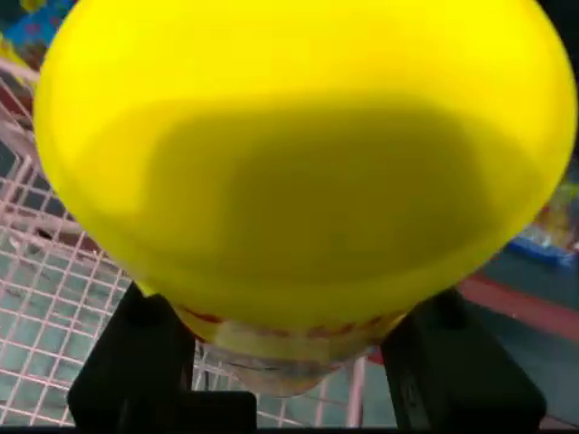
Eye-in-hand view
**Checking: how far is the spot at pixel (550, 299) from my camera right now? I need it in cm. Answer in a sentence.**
The camera is 54.5cm from the spot at pixel (550, 299).

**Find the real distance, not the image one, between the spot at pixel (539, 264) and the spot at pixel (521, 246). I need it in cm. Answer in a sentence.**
It's about 3.6cm.

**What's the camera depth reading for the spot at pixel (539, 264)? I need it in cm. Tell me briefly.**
Roughly 55.7cm from the viewpoint.

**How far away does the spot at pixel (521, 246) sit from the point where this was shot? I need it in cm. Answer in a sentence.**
It's roughly 55.2cm from the lens.

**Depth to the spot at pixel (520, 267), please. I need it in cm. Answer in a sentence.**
The spot at pixel (520, 267) sits about 54.8cm away.

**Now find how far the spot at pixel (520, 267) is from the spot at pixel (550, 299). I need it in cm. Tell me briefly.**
About 5.5cm, straight-line.

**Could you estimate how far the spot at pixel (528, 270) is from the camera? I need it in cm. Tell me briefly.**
About 55.0cm.

